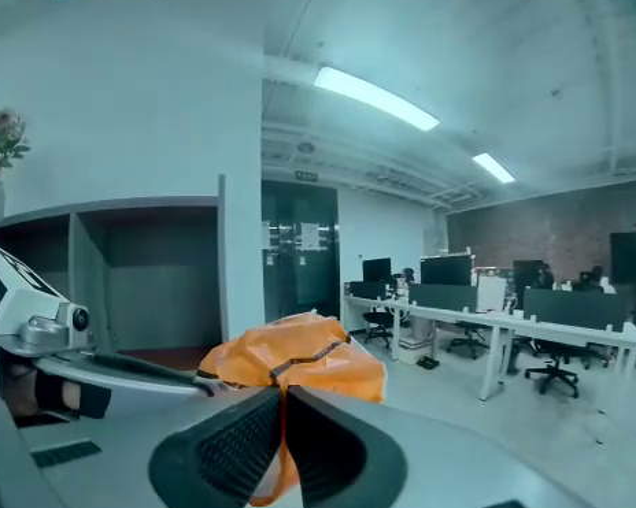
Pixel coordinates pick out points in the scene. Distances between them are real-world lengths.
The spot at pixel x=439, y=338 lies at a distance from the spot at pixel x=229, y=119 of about 394 cm.
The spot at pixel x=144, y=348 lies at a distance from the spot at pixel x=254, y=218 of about 39 cm.
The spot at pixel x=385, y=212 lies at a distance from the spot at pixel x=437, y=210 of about 173 cm.
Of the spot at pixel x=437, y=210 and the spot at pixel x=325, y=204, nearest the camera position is the spot at pixel x=325, y=204.
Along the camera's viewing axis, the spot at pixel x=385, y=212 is 428 cm out.
